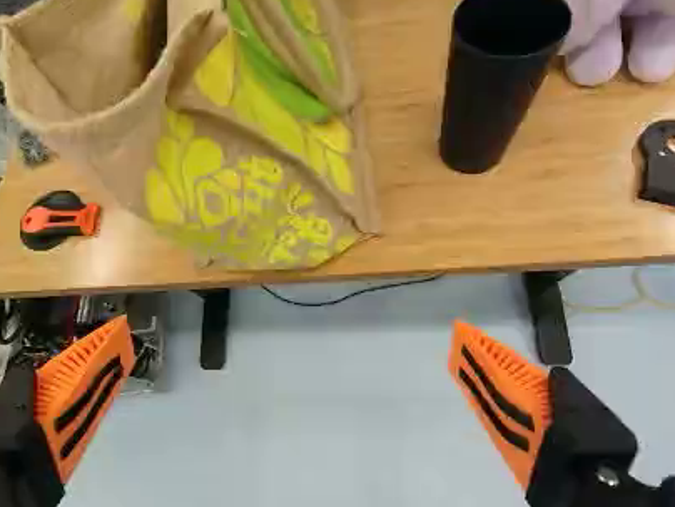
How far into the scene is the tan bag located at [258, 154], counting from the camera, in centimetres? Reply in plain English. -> The tan bag located at [258, 154] sits 30.1cm from the camera.
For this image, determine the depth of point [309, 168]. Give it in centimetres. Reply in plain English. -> Point [309, 168] has a depth from the camera of 33.7cm.
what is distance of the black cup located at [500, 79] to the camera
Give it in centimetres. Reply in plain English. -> From where the picture was taken, the black cup located at [500, 79] is about 33.3cm away.
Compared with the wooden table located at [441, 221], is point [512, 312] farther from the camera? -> Yes
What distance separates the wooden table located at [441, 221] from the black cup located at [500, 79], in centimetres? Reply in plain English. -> The straight-line distance between the wooden table located at [441, 221] and the black cup located at [500, 79] is 15.4cm.
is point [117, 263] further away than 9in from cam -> Yes
